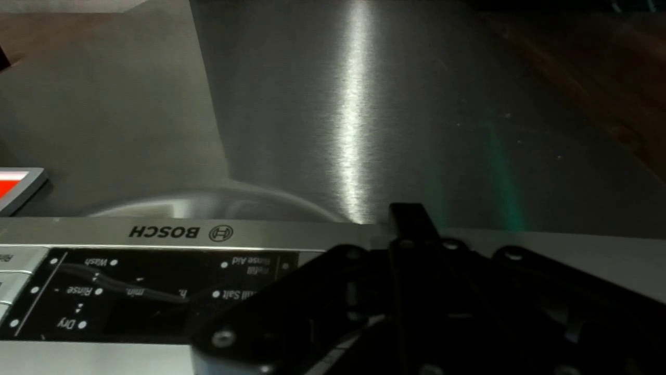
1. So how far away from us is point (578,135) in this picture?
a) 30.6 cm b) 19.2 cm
a
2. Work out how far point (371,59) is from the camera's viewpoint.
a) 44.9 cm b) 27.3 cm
a
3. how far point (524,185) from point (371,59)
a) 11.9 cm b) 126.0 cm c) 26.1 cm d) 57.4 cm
c
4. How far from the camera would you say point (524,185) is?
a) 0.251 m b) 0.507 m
a
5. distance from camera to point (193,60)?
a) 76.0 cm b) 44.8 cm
b
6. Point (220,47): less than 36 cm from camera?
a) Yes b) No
b
